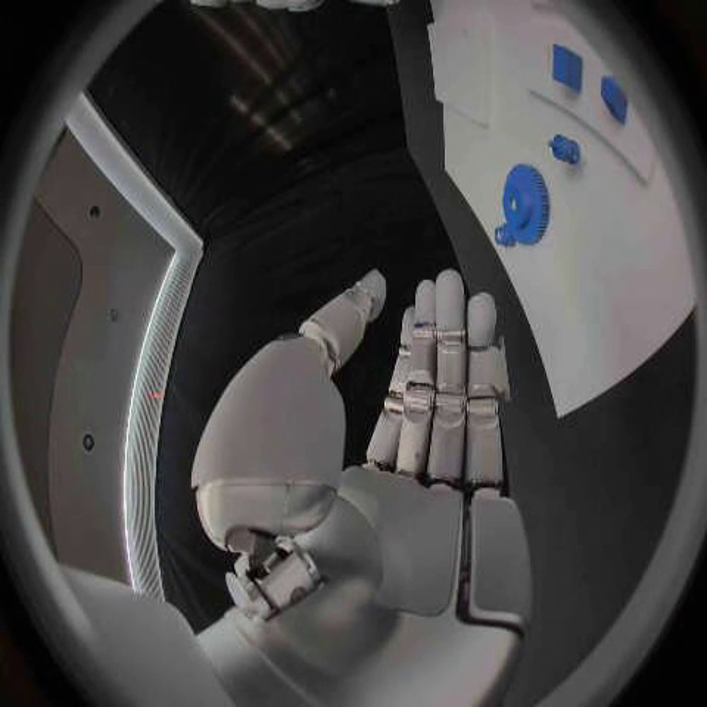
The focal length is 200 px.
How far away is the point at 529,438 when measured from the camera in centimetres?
16.2

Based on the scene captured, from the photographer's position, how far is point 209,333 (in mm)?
1087

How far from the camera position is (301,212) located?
1041 mm

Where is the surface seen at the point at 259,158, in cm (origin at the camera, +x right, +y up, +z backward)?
(-63.8, 104.1, -100.3)

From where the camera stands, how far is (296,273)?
3.053ft

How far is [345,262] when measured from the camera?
2.794 ft

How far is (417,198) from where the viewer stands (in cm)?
81.9

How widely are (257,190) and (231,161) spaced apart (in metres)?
0.27

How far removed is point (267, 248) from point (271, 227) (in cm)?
13.7

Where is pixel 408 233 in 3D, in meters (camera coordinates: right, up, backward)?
(0.222, 0.416, -0.790)

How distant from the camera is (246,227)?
1.23 meters

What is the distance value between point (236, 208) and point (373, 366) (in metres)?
1.55

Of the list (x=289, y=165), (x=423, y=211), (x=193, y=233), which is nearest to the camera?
(x=423, y=211)

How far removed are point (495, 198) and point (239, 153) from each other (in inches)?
59.82

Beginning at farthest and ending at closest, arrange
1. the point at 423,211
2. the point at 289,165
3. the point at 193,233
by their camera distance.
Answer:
1. the point at 193,233
2. the point at 289,165
3. the point at 423,211

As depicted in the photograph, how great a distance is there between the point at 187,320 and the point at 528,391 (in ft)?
6.15

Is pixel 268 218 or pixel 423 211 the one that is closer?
pixel 423 211

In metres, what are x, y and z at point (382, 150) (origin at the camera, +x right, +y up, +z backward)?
(0.149, 0.953, -0.945)

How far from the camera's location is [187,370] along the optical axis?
3.613 ft

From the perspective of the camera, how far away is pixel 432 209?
781 millimetres

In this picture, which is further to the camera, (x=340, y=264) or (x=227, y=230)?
(x=227, y=230)

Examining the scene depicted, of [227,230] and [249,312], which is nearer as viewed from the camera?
[249,312]

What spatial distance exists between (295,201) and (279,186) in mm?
243
